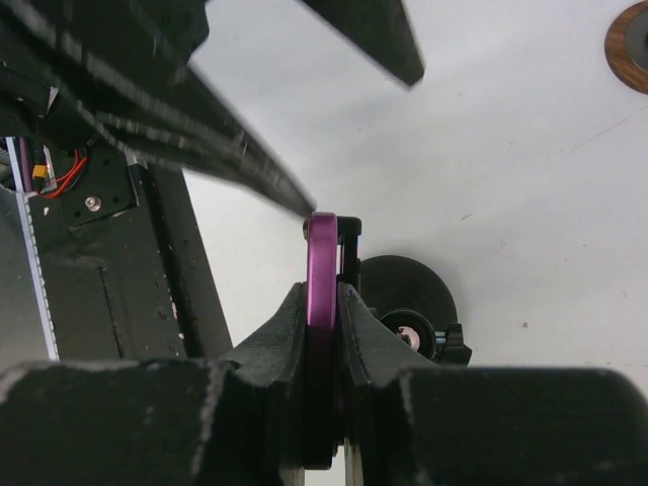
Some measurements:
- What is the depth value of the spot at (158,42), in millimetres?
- Depth: 100 mm.
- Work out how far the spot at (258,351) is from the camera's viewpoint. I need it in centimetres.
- It's roughly 8.3 cm from the lens.
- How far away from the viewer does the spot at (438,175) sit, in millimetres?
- I'd estimate 360 mm.
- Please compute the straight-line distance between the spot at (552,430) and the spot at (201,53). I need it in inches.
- Straight line: 17.7 in.
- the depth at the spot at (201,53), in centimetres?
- The camera is 40.1 cm from the spot at (201,53).
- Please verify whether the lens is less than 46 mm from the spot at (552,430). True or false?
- True
